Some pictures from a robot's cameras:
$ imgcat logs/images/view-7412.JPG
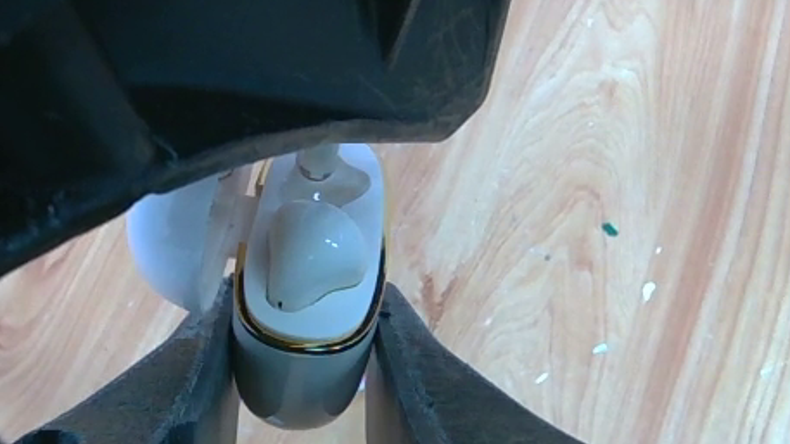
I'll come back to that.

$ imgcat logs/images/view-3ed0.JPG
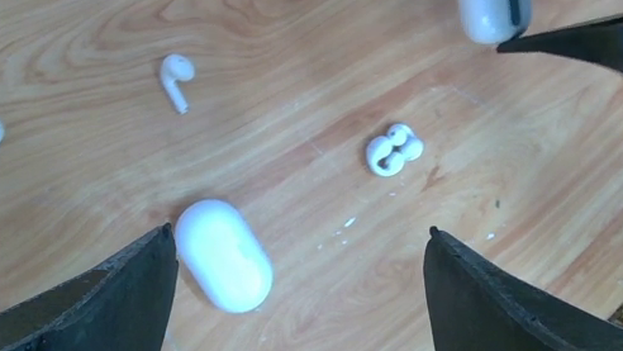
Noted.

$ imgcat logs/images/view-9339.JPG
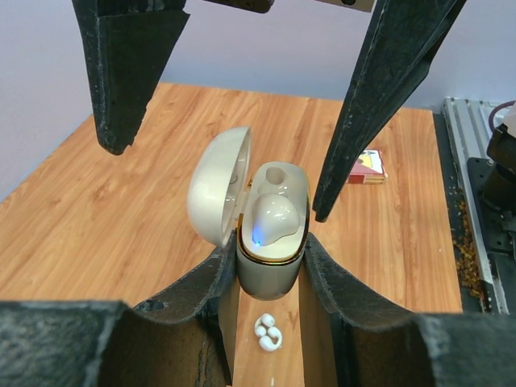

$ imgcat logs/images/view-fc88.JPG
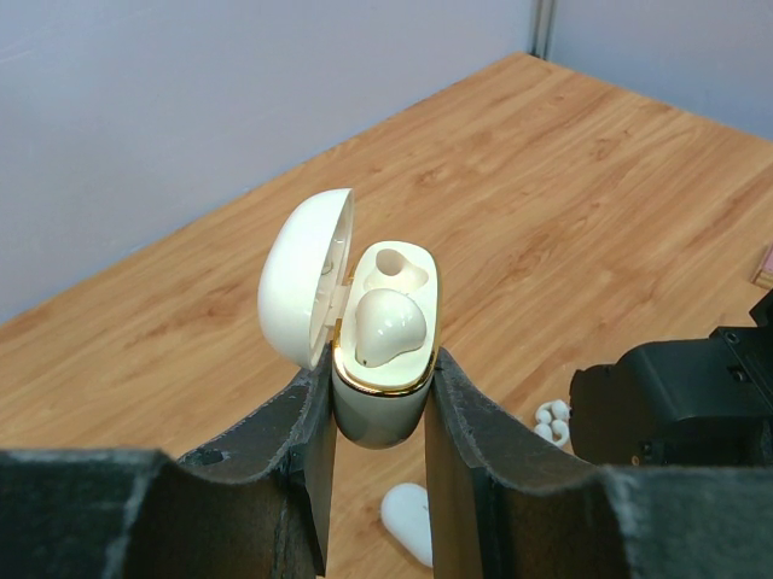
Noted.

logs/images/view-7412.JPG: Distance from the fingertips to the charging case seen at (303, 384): 4 centimetres.
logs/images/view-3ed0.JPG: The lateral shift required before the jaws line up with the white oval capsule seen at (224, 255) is 4 centimetres left.
